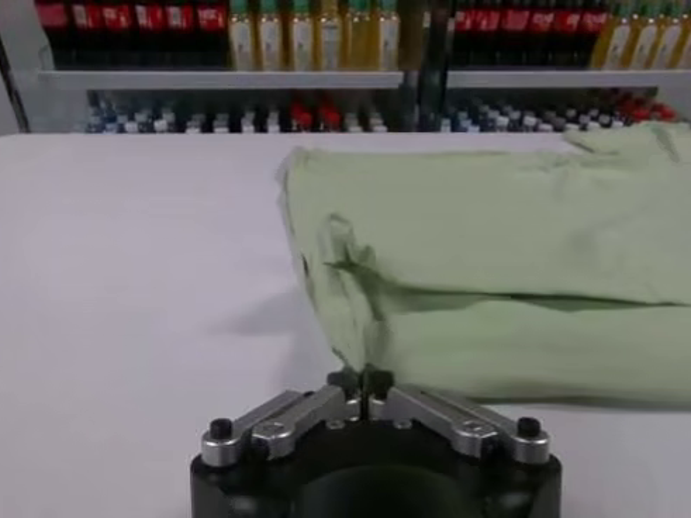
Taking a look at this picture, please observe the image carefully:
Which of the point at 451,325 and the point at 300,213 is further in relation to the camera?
the point at 300,213

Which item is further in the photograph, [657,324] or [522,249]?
[522,249]

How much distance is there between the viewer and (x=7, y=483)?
0.606 feet

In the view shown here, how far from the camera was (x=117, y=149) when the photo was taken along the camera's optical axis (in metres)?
0.480

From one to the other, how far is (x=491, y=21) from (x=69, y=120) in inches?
44.47

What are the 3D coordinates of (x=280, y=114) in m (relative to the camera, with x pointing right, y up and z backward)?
(-0.189, 0.416, -1.344)

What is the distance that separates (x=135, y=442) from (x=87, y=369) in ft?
0.191

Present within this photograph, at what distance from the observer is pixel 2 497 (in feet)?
0.590

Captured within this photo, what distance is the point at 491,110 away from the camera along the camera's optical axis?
1374 mm

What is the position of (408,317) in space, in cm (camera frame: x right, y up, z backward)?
(3.8, -3.5, -27.9)

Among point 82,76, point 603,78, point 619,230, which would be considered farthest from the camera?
point 603,78

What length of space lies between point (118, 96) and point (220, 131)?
0.387 meters

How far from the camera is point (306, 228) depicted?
35.2 cm

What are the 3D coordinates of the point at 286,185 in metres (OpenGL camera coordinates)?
(-0.053, 0.066, -0.415)

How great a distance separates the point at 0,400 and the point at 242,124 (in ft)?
3.692

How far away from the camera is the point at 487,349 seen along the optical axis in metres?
0.257

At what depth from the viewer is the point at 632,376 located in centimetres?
24.6

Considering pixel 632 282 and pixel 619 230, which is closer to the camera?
pixel 632 282

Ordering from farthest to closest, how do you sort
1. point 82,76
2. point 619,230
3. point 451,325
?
point 82,76, point 619,230, point 451,325

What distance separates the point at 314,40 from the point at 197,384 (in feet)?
3.581

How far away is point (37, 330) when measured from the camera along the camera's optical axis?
25.8 centimetres

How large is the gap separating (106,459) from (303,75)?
109.5 centimetres

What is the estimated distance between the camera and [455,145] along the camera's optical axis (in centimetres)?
53.3
